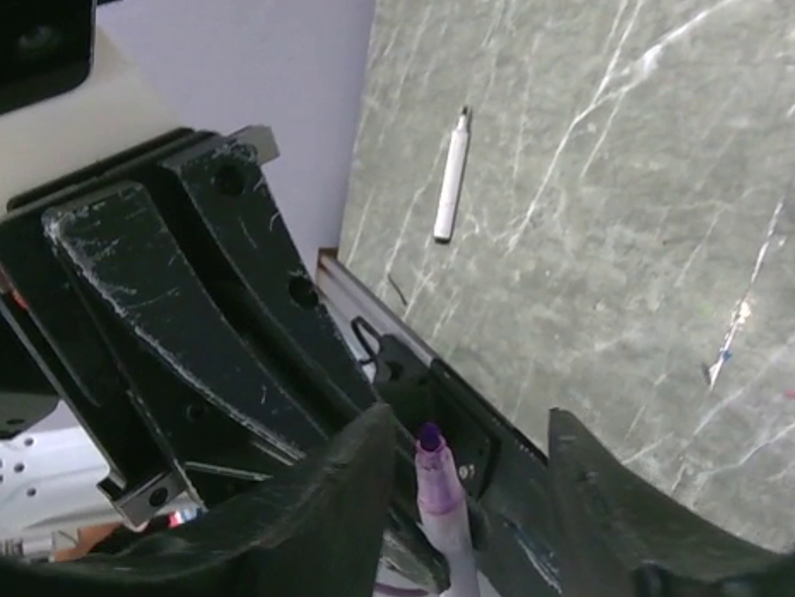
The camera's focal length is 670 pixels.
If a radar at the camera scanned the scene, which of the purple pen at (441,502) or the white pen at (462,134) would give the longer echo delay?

the white pen

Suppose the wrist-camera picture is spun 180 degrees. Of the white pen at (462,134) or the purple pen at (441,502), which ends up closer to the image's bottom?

the white pen

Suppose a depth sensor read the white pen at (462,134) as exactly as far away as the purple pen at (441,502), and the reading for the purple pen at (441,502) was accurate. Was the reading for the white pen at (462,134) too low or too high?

too low

